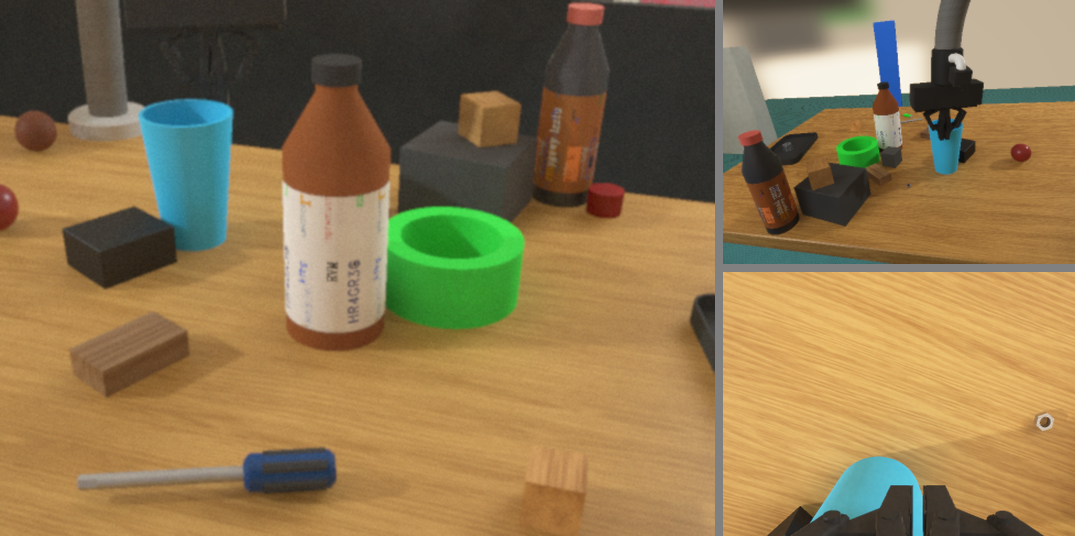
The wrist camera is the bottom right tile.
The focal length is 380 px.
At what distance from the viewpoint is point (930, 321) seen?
213 millimetres

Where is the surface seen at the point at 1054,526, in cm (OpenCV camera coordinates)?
(9.9, 7.8, 24.2)

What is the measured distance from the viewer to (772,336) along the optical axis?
8.50 inches

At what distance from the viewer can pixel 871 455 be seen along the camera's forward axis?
23.2 cm

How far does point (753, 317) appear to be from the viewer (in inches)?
8.42

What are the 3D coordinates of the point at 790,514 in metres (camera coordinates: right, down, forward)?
(-0.066, 0.067, 0.239)

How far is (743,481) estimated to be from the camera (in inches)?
9.29

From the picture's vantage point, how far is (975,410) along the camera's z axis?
22.5 cm

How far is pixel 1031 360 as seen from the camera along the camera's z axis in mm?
218

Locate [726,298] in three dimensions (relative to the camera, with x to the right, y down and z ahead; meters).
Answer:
(-0.093, -0.057, 0.212)

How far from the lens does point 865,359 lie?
0.219 m

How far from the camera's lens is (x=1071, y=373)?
21.9 centimetres
